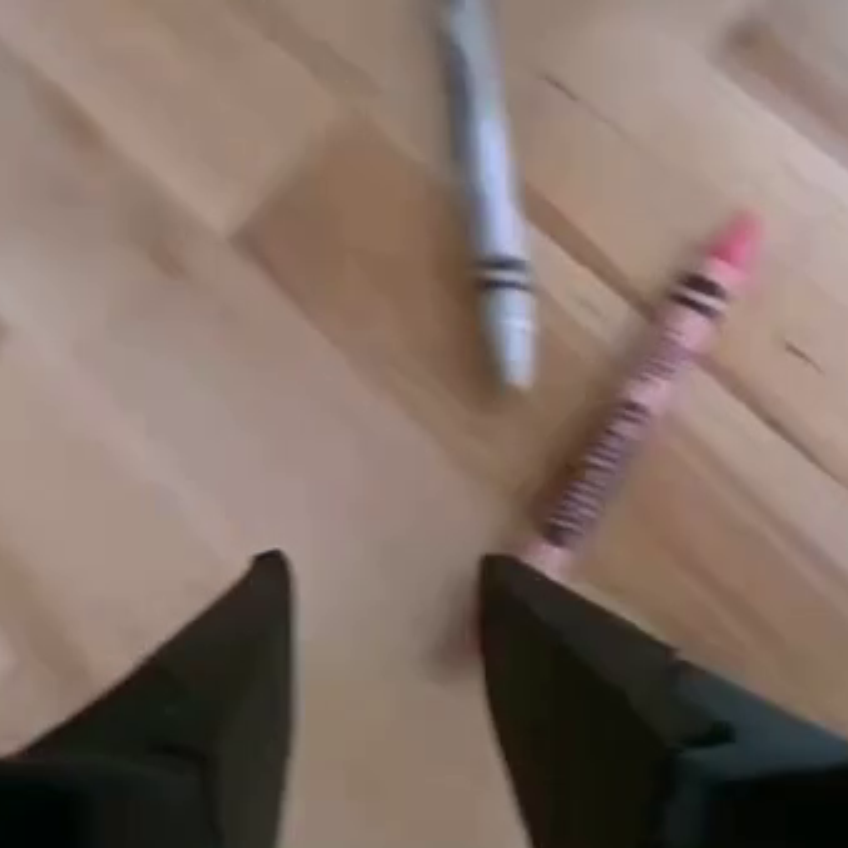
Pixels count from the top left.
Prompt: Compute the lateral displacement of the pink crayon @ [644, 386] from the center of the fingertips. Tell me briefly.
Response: Maybe 5.0 cm right.

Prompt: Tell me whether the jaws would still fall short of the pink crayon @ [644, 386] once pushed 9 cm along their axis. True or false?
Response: False

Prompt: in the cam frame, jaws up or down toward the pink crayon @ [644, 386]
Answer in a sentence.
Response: Move up in the image.

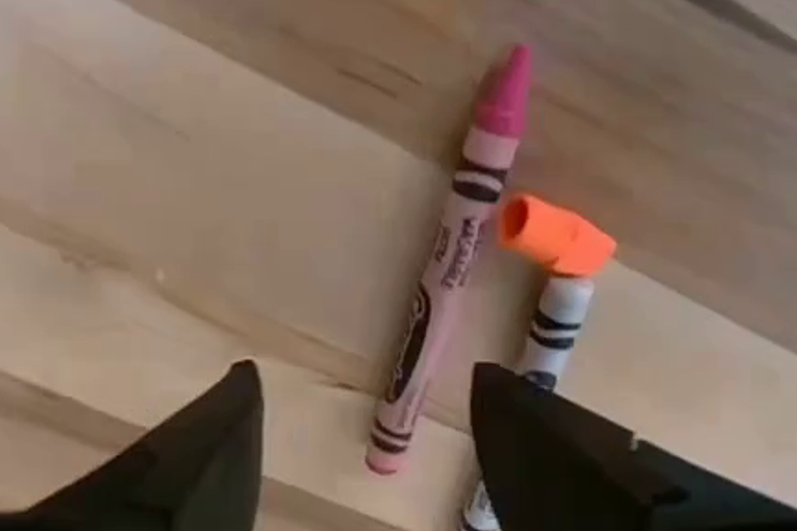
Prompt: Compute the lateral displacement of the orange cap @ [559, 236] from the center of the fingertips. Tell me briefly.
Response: Maybe 3.1 cm right.

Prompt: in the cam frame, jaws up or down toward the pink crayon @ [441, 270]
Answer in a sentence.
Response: Move up in the image.

